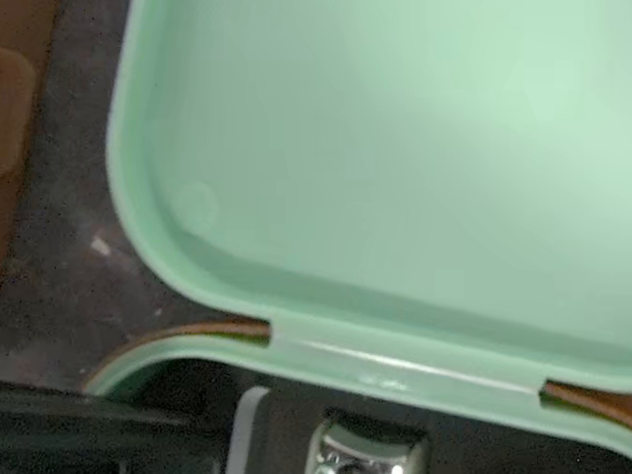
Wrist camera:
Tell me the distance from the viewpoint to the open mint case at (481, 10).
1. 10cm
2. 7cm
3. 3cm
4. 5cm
1
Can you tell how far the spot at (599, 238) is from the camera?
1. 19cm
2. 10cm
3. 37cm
2
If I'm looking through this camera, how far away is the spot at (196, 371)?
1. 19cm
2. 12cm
2
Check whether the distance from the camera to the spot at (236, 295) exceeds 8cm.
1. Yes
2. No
1
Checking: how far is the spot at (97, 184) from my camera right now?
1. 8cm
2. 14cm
2
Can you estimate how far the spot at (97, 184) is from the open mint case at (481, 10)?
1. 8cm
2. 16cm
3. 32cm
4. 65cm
1
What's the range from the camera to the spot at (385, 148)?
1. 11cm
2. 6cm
1
